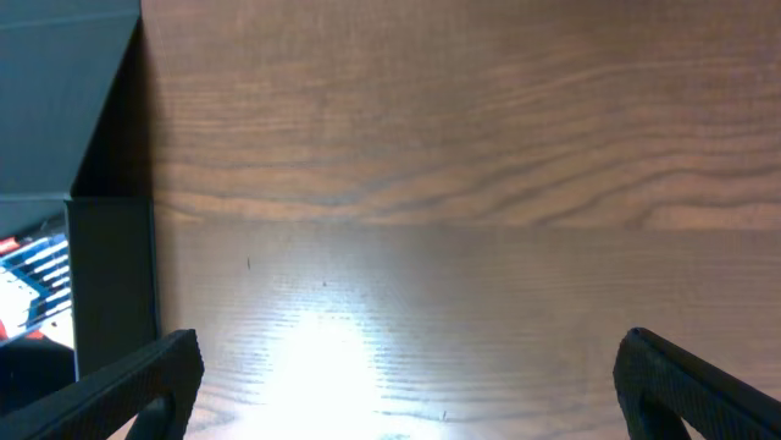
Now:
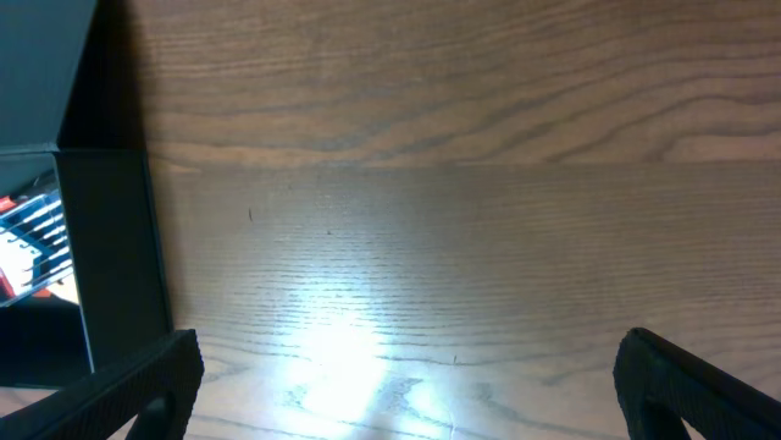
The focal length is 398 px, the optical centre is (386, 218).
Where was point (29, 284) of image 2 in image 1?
[24, 325]
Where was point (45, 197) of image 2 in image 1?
[50, 240]
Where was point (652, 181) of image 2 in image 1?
[633, 246]
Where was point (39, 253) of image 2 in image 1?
[37, 295]
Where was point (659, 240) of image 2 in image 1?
[642, 302]
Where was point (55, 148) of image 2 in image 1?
[67, 196]
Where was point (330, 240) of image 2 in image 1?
[325, 291]
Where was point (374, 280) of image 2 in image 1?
[367, 332]
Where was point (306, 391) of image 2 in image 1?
out of view
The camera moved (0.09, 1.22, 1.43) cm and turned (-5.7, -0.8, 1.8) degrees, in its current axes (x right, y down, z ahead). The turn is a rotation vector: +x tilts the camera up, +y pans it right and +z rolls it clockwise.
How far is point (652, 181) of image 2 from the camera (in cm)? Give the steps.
Match in image 1: (633, 246)
Lens distortion: small
With the camera's turn undone = (633, 246) rotated by (5.7, 0.8, -1.8) degrees = (641, 199)
Disparity in y = 199 - 181 = 18 px
Pixels from centre = 199 - 218 = -19 px
Depth = (focal length * move down - pixels from centre * move ahead) / disparity = (398 * 1.22 - (-19) * 1.43) / 18 = (485.56 - (-27.17)) / 18 = 512.73 / 18 = 28.5 cm
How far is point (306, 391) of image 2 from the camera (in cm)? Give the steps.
Match in image 1: out of view, so can't triangulate
Depth by eye ~ 36.1 cm
